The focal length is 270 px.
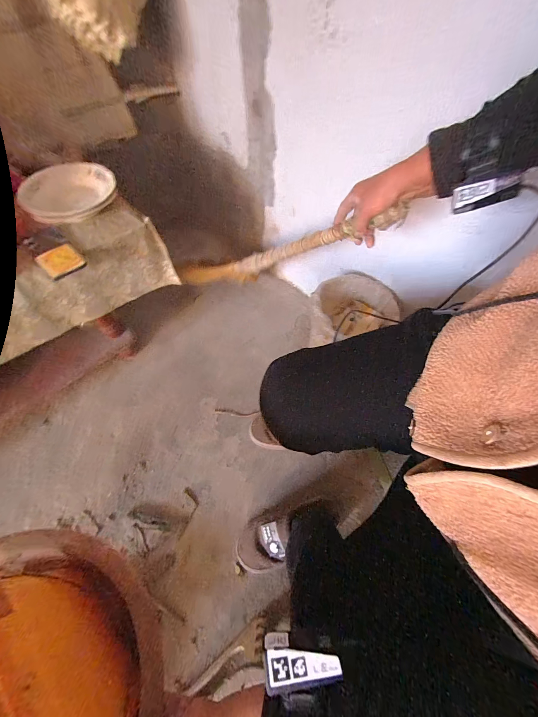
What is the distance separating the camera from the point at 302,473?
2.626 feet

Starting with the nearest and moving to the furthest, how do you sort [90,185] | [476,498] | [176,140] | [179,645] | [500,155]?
[476,498], [500,155], [179,645], [90,185], [176,140]

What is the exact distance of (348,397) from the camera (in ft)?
1.503

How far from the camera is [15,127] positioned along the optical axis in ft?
2.827

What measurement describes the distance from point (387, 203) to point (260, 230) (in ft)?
2.773

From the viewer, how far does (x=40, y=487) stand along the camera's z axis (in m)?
0.810

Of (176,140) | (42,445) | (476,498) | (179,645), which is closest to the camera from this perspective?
(476,498)

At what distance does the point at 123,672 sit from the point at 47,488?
702 millimetres

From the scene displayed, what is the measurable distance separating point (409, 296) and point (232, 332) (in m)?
0.630

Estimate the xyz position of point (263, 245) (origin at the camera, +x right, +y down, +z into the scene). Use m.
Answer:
(-0.025, -0.503, 1.201)

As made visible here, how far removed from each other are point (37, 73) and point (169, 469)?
130.8cm

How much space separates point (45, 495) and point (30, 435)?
210 millimetres

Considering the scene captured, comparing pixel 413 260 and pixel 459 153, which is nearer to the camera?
pixel 459 153

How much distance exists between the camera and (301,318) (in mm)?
1097

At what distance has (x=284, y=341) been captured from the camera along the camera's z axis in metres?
1.055

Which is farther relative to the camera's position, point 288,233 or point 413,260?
point 288,233

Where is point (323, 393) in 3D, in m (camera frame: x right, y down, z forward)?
(0.095, 0.060, 0.468)

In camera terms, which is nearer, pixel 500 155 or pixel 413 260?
pixel 500 155

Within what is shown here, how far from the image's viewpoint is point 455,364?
255mm

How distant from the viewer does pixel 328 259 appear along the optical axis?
89.9 centimetres

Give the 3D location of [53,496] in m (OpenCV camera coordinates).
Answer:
(-0.632, 0.406, 0.793)

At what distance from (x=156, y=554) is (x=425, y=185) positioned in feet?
3.156

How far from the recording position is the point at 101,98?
0.977 m
